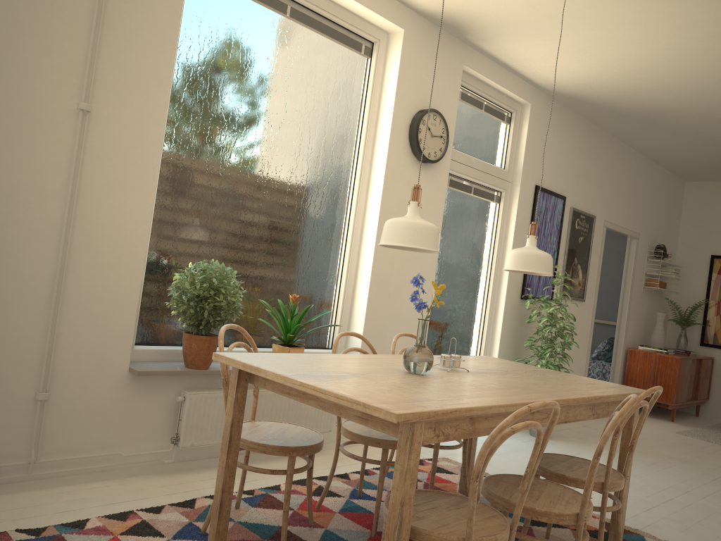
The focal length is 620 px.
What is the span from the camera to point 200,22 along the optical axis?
3.26m

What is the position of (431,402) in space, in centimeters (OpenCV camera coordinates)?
(21, 40, 184)

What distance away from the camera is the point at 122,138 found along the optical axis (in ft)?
9.32

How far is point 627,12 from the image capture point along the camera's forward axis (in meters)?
3.76

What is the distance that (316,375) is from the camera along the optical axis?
2.05 meters

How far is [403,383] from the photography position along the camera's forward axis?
213cm

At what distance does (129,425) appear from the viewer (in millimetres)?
2976

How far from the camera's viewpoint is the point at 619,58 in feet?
14.6

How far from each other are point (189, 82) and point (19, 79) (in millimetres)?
894

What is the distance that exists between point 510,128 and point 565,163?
2.69 feet

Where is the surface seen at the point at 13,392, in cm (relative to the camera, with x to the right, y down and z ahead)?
(-145, 53, 260)

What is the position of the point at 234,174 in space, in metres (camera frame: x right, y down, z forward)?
(-0.70, -0.51, 3.48)

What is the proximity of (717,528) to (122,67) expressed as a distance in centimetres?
387

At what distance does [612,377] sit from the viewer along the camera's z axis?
711cm

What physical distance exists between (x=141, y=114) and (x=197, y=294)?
0.88 m

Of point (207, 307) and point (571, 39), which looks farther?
point (571, 39)

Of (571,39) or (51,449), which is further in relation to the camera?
(571,39)

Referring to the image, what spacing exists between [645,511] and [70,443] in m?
3.07

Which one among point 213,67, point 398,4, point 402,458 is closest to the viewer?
point 402,458

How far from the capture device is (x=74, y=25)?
2.66 m

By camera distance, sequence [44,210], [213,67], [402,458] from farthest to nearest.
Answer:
[213,67] → [44,210] → [402,458]

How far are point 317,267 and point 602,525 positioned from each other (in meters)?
2.19

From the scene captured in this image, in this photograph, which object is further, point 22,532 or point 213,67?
point 213,67
